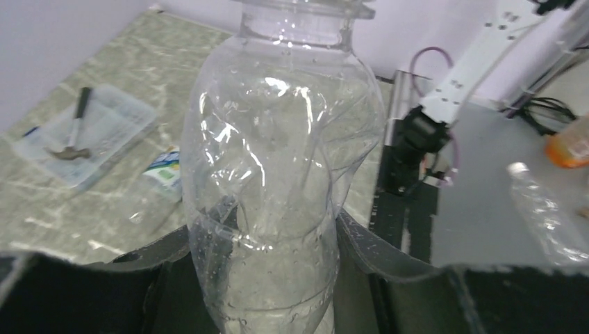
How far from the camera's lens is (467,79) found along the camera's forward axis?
45.0 centimetres

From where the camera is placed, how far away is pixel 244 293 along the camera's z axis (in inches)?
2.80

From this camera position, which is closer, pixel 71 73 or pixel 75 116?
pixel 75 116

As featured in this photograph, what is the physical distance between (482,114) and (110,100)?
2.814 ft

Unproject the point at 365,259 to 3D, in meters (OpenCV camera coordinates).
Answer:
(0.019, 0.024, 0.079)

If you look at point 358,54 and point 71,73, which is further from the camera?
point 358,54

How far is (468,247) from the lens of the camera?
0.549 meters

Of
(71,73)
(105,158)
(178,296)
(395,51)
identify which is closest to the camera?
(178,296)

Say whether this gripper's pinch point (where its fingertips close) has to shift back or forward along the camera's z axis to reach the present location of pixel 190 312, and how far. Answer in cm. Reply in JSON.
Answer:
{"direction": "back", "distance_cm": 6.6}

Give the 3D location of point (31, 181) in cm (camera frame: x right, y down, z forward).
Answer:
(-45.7, 2.1, 51.6)

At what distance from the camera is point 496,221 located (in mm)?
587

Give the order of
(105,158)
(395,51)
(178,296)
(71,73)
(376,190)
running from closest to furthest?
1. (178,296)
2. (105,158)
3. (376,190)
4. (71,73)
5. (395,51)

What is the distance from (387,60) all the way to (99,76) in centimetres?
70.5

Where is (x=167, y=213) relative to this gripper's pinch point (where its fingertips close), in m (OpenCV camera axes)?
(-0.212, 0.060, 0.366)

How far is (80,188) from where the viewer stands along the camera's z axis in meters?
0.504

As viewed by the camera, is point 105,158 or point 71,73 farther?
point 71,73

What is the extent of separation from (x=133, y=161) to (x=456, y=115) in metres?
0.579

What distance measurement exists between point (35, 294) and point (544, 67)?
90.3 centimetres

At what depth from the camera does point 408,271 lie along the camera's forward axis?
6.8 cm

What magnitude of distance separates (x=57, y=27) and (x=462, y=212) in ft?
2.937

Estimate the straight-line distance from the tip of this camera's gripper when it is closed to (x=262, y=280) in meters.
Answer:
0.078

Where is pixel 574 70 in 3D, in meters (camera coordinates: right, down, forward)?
(0.780, -0.273, 0.826)

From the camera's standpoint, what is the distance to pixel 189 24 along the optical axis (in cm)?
81.0

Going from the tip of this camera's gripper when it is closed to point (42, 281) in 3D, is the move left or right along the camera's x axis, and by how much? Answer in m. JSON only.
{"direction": "left", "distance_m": 0.026}

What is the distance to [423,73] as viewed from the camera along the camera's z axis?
0.799m

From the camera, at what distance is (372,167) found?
0.625 metres

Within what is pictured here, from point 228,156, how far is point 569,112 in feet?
3.450
